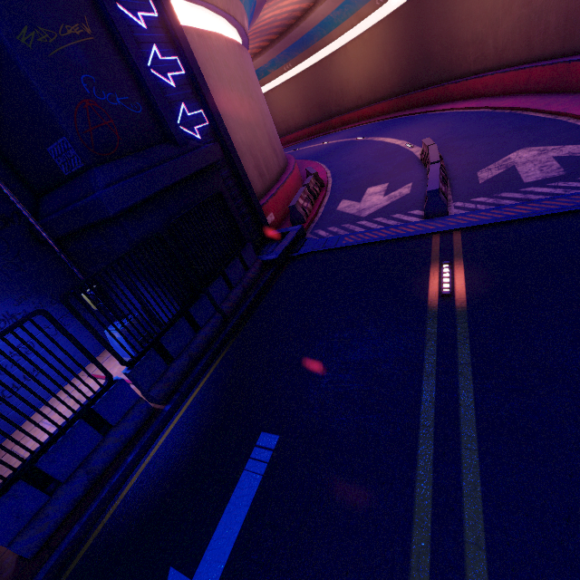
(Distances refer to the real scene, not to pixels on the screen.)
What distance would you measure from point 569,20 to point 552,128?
6.79 metres

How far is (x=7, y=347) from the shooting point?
727cm

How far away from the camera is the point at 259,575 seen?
3.28 meters

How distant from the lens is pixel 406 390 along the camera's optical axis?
4.46m

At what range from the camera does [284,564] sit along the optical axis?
10.8 ft

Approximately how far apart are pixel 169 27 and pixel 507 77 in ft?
62.1

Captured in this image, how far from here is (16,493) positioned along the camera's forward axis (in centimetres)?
423

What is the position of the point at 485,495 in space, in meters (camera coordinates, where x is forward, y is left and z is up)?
(3.13, -2.11, -2.21)

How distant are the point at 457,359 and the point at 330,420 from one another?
2.21 m

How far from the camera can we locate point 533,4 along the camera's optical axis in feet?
47.8

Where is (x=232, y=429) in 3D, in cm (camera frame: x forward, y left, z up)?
(508, 101, -244)

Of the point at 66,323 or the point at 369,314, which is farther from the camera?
the point at 66,323

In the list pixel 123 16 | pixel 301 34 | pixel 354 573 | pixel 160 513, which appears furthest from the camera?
pixel 301 34

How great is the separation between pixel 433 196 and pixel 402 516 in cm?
773

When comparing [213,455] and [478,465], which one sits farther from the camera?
[213,455]

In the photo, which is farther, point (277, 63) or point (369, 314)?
point (277, 63)

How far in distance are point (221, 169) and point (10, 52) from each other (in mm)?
5382

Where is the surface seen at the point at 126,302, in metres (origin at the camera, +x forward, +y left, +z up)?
(8.76, 4.94, -0.37)

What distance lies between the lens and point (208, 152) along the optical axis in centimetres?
860

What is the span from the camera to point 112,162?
6.82 meters

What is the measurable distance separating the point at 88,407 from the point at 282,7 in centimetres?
3610

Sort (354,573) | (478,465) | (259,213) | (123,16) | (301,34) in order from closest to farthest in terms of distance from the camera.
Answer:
1. (354,573)
2. (478,465)
3. (123,16)
4. (259,213)
5. (301,34)

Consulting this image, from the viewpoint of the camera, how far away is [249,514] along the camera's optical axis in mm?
3850
